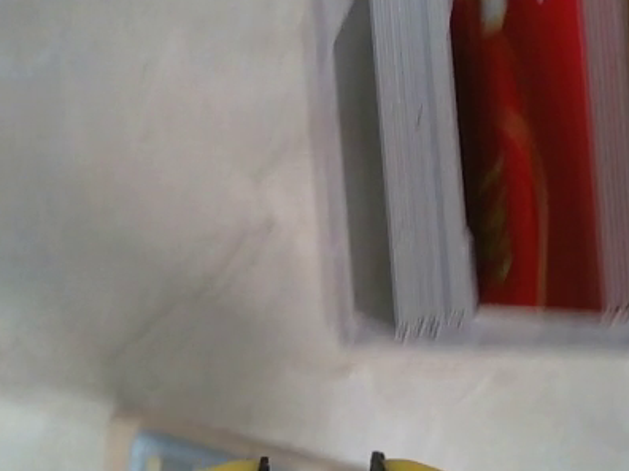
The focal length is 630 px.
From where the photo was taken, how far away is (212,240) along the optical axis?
220mm

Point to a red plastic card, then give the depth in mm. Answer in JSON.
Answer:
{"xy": [531, 145], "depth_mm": 140}

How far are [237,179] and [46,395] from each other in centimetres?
11.8

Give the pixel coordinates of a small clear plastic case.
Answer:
[340,192]

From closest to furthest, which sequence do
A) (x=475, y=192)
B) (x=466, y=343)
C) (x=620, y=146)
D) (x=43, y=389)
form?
(x=620, y=146) → (x=475, y=192) → (x=466, y=343) → (x=43, y=389)

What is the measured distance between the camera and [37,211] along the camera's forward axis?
0.804ft

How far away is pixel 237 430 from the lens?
0.22 m

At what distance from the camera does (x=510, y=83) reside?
14.5 cm

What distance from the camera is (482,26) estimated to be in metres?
0.15

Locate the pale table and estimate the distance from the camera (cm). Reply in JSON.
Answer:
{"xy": [48, 113], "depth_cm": 24.3}

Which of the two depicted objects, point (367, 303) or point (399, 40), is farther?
point (367, 303)

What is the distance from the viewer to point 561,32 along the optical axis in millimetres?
130

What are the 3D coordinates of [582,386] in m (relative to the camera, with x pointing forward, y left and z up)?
(0.182, -0.079, -0.044)

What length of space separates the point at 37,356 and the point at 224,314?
0.281 ft

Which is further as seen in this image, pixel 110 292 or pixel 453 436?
pixel 110 292

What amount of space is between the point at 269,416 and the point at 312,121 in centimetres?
10.2

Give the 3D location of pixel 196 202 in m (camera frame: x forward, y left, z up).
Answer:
(0.222, 0.042, 0.012)

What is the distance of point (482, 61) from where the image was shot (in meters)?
0.15

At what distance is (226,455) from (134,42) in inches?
6.06

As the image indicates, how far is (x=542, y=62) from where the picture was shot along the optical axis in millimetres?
135
